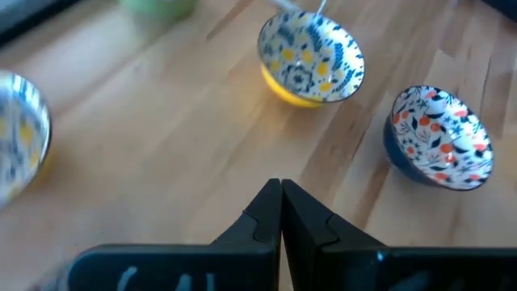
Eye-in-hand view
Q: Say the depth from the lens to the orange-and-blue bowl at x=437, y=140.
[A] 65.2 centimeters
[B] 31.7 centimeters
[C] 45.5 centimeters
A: B
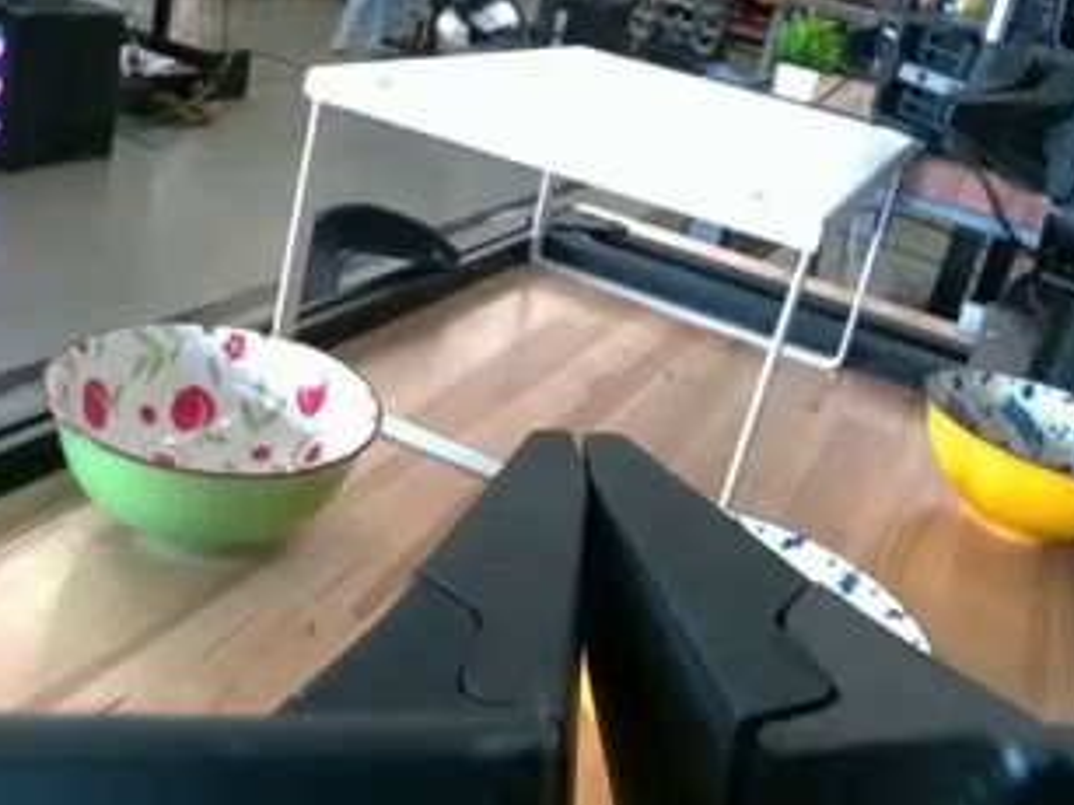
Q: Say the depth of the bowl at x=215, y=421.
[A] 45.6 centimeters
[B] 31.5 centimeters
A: A
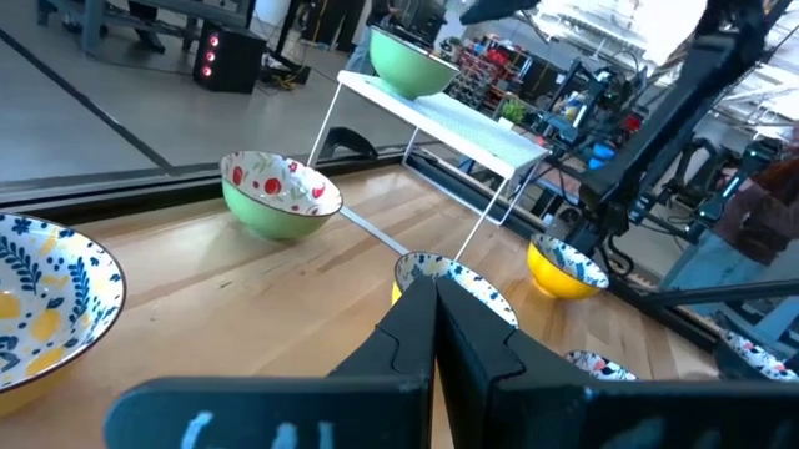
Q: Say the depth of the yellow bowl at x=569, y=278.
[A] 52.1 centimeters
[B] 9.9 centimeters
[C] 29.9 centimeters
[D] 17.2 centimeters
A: A
